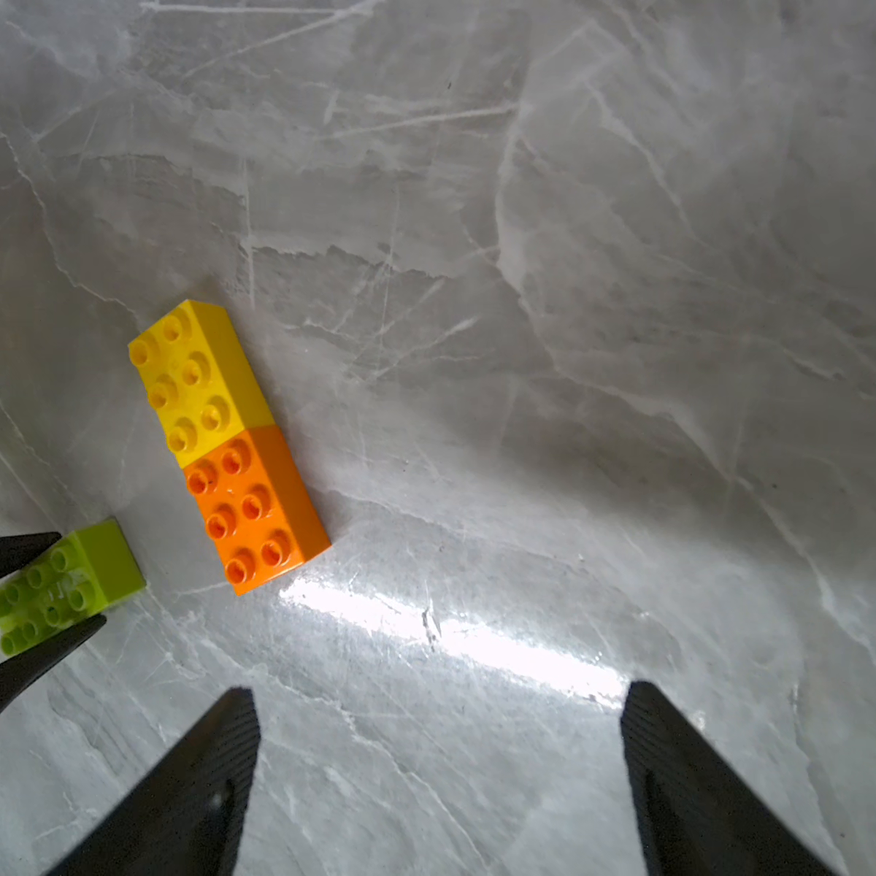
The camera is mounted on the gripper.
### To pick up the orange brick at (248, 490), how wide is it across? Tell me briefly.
Edge to edge, the orange brick at (248, 490) spans 3.7 cm.

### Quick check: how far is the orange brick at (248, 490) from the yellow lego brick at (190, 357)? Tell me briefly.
The orange brick at (248, 490) and the yellow lego brick at (190, 357) are 4.9 cm apart.

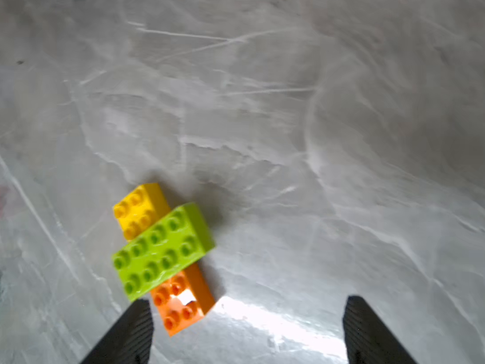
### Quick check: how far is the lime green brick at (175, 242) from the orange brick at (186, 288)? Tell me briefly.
The lime green brick at (175, 242) and the orange brick at (186, 288) are 3.8 cm apart.

